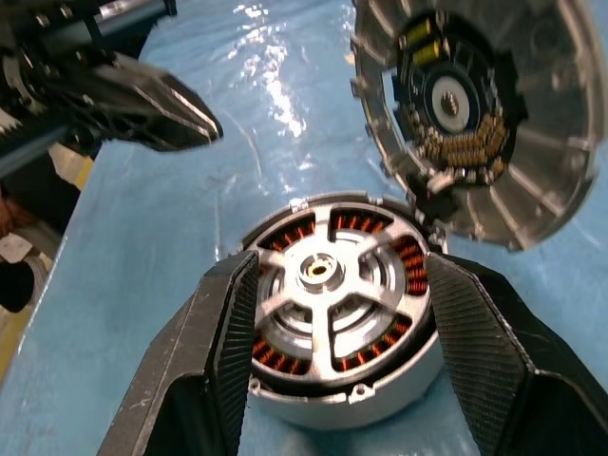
Pick the nearer of the spoked rotor at pixel (327, 294) and the motor housing at pixel (332, 400). The motor housing is in front.
When you look at this photo, can you tell me which of the two, the spot at pixel (170, 205) or the spot at pixel (484, 204), is positioned farther away from the camera that took it? The spot at pixel (170, 205) is the more distant one.
How far away from the viewer does the spot at pixel (187, 318) sit? The spot at pixel (187, 318) sits about 3 in away.
What's the depth to the spot at pixel (334, 439)? I'd estimate 5 in.
quick q: the spot at pixel (583, 290) under 10 in from the cam? Reply YES or NO. YES
